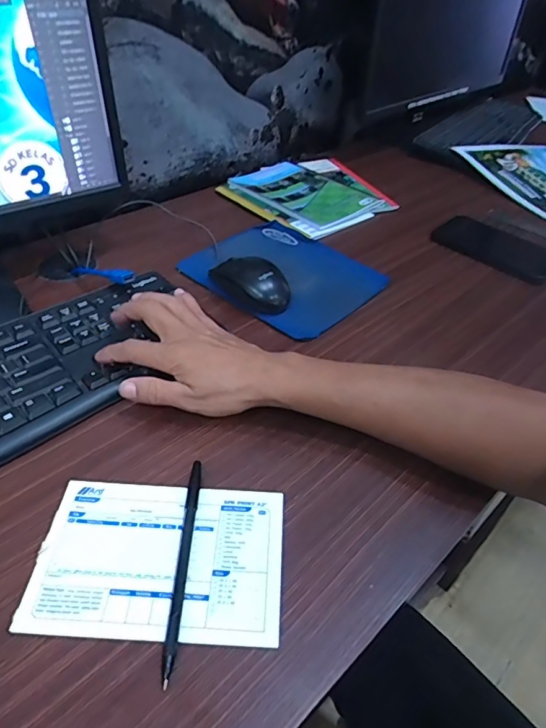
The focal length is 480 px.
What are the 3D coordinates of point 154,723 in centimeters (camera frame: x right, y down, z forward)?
(-6.5, 19.7, 25.8)

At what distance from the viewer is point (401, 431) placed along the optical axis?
0.377 m

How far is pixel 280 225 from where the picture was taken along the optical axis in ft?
2.232

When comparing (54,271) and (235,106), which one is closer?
(54,271)

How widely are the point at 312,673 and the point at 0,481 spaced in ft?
0.858

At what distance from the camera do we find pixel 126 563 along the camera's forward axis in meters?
0.319

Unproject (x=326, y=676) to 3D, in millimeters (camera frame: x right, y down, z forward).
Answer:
(32, 186, 280)

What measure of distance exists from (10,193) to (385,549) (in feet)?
1.593

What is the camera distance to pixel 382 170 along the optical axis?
2.989 ft

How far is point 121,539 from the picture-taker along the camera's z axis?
0.332 meters

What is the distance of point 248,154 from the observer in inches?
33.19

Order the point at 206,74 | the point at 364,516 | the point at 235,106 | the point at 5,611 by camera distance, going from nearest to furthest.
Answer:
the point at 5,611 → the point at 364,516 → the point at 206,74 → the point at 235,106

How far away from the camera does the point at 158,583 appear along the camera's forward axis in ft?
1.018

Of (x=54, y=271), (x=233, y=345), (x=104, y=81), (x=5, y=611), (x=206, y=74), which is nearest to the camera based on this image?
(x=5, y=611)

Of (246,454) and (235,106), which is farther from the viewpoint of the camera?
(235,106)

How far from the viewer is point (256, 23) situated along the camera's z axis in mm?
725

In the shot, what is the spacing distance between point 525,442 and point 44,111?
0.521m

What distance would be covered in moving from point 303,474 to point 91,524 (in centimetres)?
16.3

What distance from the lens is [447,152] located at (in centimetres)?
91.0

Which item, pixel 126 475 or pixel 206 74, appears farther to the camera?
pixel 206 74

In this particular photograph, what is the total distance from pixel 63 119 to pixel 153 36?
0.776ft

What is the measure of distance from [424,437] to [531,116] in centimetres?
127.8

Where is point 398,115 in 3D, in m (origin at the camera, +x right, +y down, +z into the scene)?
(0.239, -0.473, 0.926)
